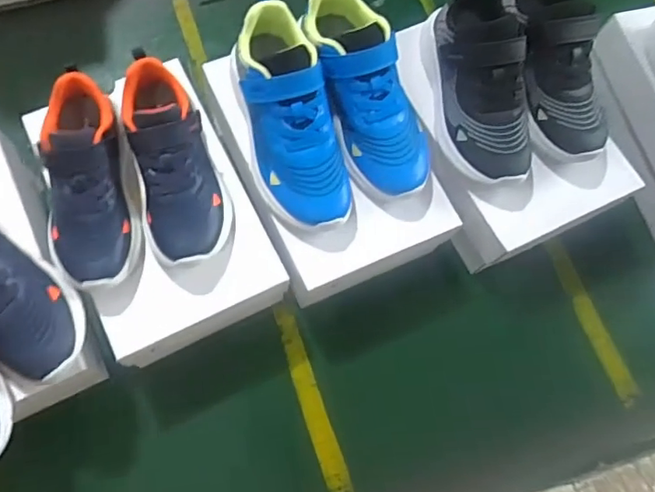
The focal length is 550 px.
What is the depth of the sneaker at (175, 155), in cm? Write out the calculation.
Edges: (141, 49), (195, 261)
Real span across the view ≈ 20.9 cm
Span in pixels = √((195 - 141)² + (261 - 49)²) = 219 px
Distance from the camera = focal length · real span / span in pixels = 550 · 20.9 / 219 = 52.5 cm
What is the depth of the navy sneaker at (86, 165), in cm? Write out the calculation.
Edges: (71, 67), (100, 285)
Real span across the view ≈ 20.7 cm
Span in pixels = √((100 - 71)² + (285 - 67)²) = 220 px
Distance from the camera = focal length · real span / span in pixels = 550 · 20.7 / 220 = 51.8 cm
